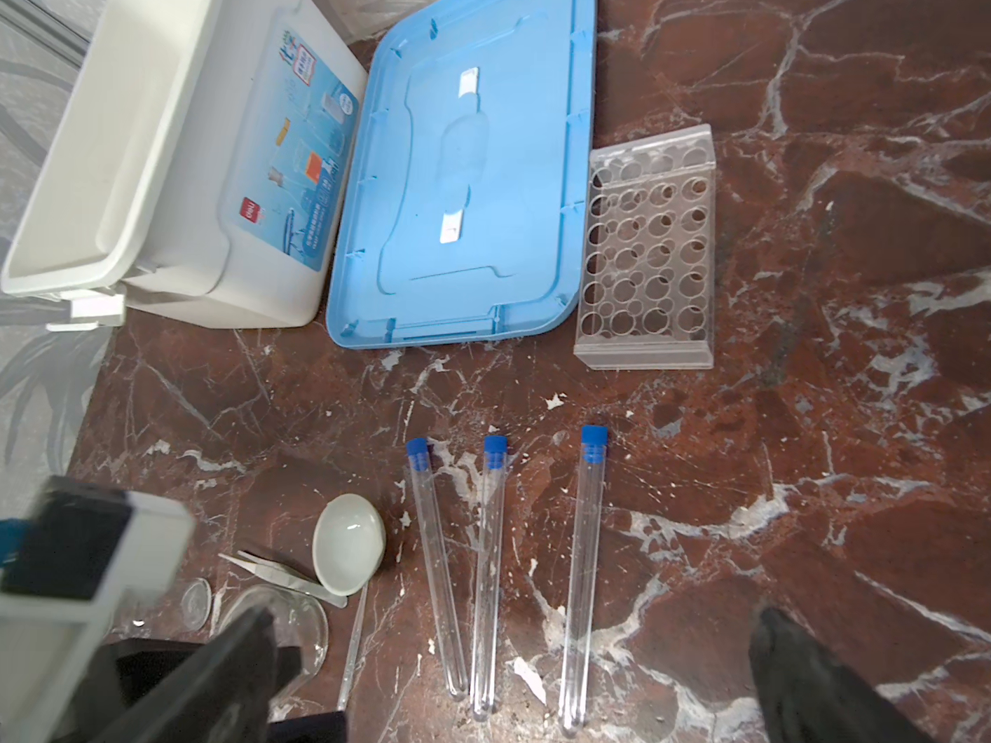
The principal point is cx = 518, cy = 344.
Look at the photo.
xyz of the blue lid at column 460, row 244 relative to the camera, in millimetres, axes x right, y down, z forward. (-38, -88, 395)
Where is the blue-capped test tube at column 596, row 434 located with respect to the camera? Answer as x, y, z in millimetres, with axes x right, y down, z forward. (55, 45, 293)
